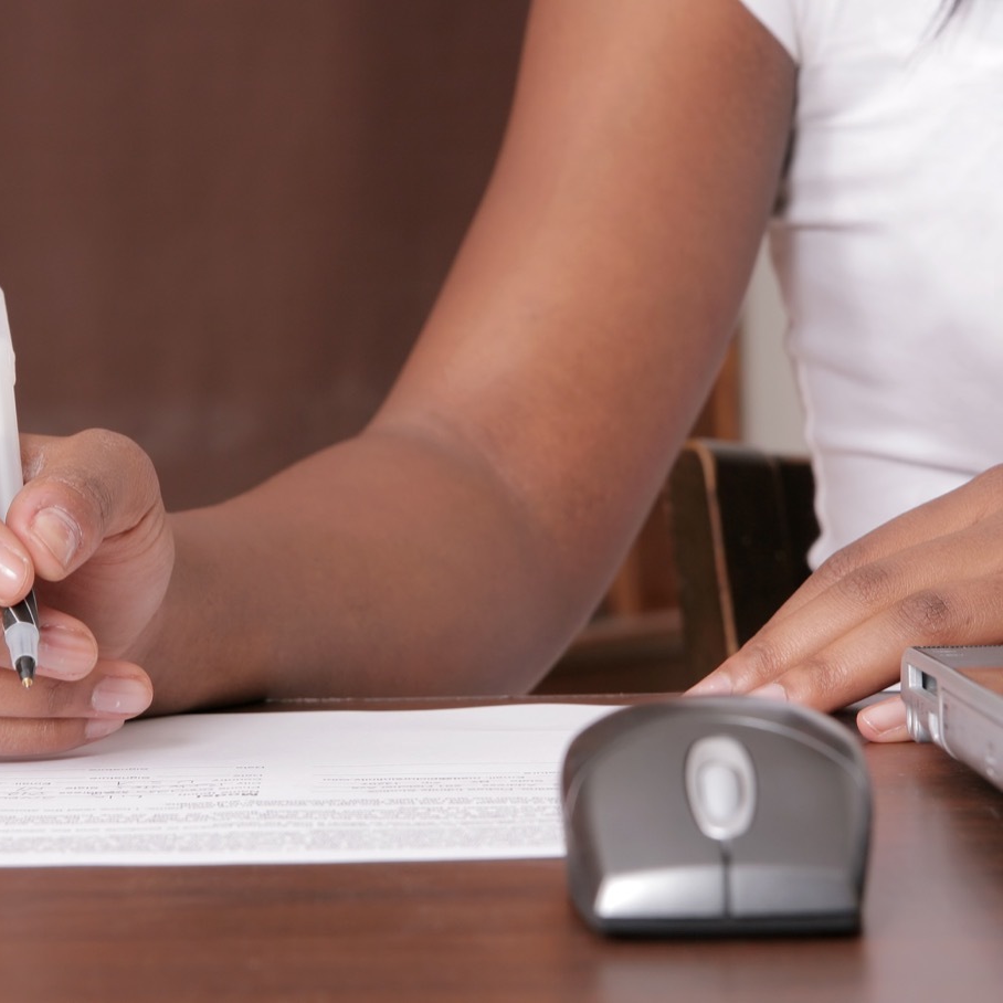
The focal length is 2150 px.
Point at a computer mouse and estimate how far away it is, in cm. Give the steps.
Pixel: (716, 819)
Endpoints: (565, 816), (869, 824)
Size in pixels = sqrt((869 - 565)^2 + (824 - 816)^2) = 304 px
Physical size: about 7.0 cm
Depth = focal length * physical size / size in pixels = 2150 * 7.0 / 304 = 49.5 cm
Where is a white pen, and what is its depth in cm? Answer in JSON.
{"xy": [3, 450], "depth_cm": 66.5}
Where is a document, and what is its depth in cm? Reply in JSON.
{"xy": [215, 796], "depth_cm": 59.7}
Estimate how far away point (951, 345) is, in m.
0.946
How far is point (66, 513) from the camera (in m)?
0.619
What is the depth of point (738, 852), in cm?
48.8
